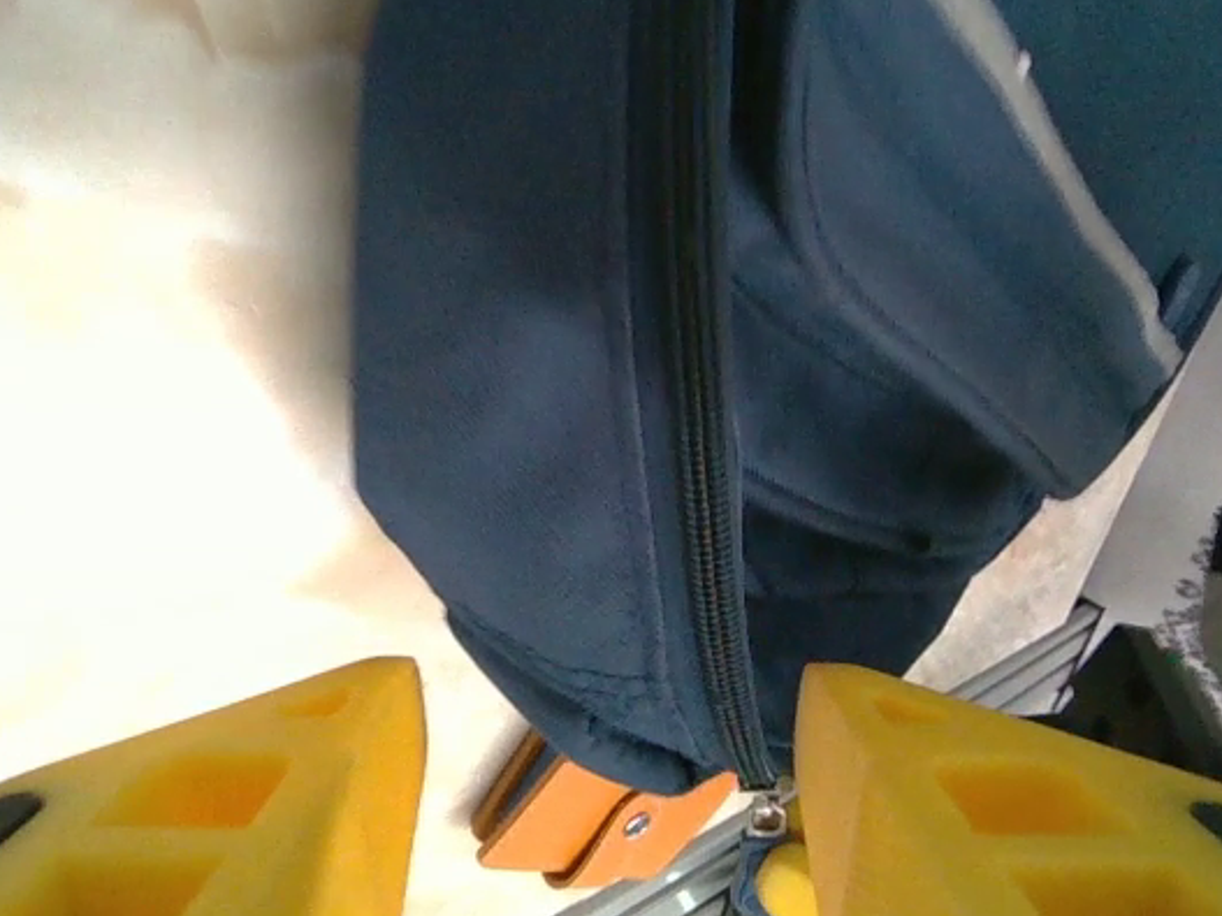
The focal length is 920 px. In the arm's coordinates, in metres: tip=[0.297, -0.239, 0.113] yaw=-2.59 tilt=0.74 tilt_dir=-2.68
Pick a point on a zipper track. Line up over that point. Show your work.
Zipper track: pixel (694, 390)
Going straight down, the gripper lands at: (232, 362)
Gap right in the picture ~ 0.030 m
Gap up in the picture ~ 0.018 m (measured parallel to the ground, though from here the point appears below the landing spot)
Picture right, in the arm's axes = (cos(yaw), sin(yaw)) = (cos(-2.59), sin(-2.59)) = (-0.852, -0.524)
Picture up, in the arm's axes = (-sin(yaw), cos(yaw)) = (0.524, -0.852)
Move = gap right * picture right + gap up * picture up = 0.030 * (-0.852, -0.524) + 0.018 * (0.524, -0.852) = (-0.016, -0.031) m
Goal = tip + move = (0.297, -0.239) + (-0.016, -0.031) = (0.281, -0.270) m
Distance to move = sqrt((-0.016)**2 + (-0.031)**2) = 0.035 m
Already lined up (within 0.02 m)? 0.035 >= 0.02, so no
